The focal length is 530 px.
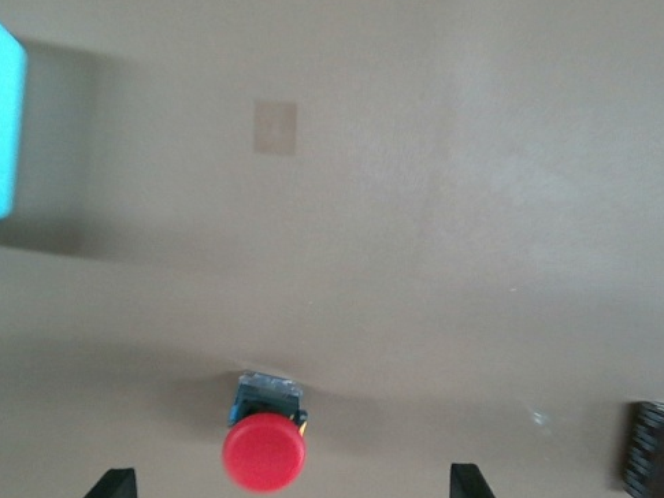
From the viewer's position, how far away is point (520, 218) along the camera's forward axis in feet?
1.06

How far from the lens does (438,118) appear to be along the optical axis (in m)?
0.31

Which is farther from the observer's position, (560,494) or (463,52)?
(560,494)

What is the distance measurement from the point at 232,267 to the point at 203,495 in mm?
141

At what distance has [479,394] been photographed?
0.33 meters

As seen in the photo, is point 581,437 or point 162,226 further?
point 581,437

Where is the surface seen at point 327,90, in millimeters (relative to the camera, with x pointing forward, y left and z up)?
(302, 2, 88)

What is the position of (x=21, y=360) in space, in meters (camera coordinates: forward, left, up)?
(0.293, 0.175, -0.063)

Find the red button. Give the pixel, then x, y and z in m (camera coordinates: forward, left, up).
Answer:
(264, 452), at (0.242, 0.031, -0.095)

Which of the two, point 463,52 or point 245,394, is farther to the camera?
point 463,52

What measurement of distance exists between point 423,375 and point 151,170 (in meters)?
0.20

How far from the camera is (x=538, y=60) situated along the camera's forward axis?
316 millimetres

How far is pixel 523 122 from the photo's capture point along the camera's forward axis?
318 mm

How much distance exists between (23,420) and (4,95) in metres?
0.18

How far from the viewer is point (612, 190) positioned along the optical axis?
1.079ft

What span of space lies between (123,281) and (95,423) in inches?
3.38

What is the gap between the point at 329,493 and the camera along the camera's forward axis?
1.061 ft

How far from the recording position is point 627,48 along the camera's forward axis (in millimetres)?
322
